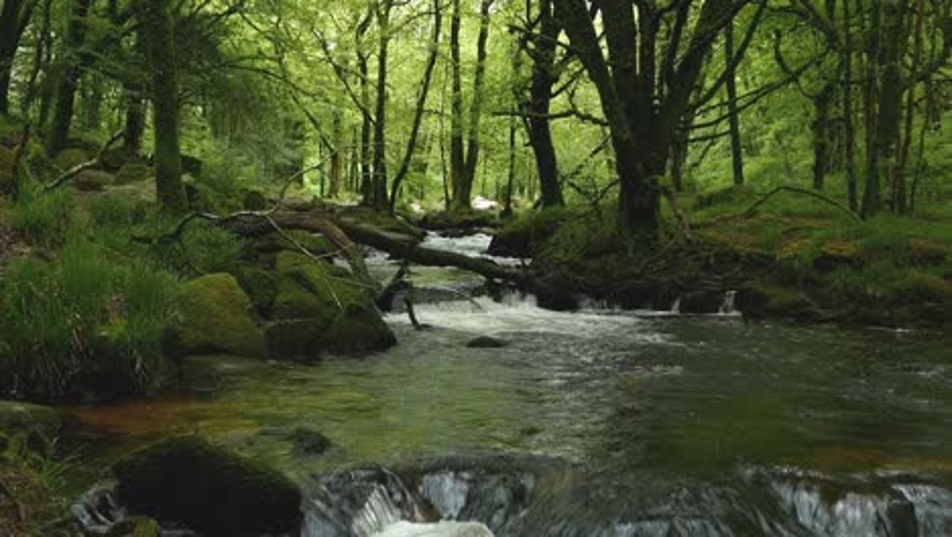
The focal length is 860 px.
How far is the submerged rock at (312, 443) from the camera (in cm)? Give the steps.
Opposite edges: (287, 435), (331, 448)
Physical size ≈ 31.9 cm
Size in pixels = √((331 - 287)² + (448 - 435)²) = 46 px
Distance = focal length × physical size / size in pixels = 860 × 31.9 / 46 = 596.4 cm
